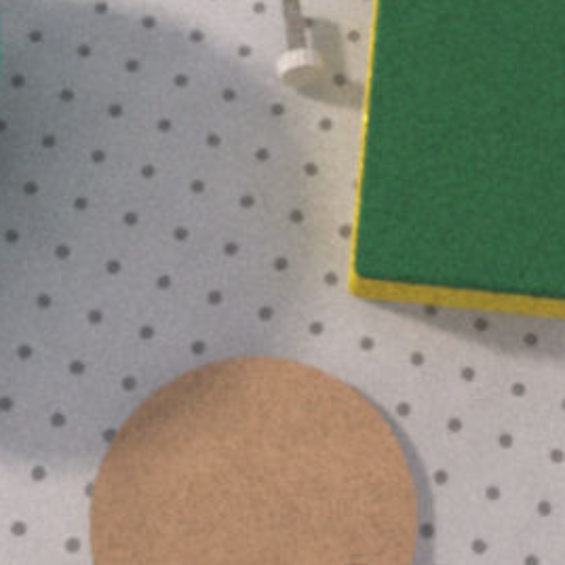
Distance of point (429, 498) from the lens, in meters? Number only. 0.233
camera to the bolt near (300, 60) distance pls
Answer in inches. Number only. 9.9
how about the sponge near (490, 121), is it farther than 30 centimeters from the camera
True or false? False.
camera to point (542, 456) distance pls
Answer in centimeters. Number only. 23.6
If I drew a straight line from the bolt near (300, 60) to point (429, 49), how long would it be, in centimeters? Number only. 4.1
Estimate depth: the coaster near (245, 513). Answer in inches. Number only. 9.0
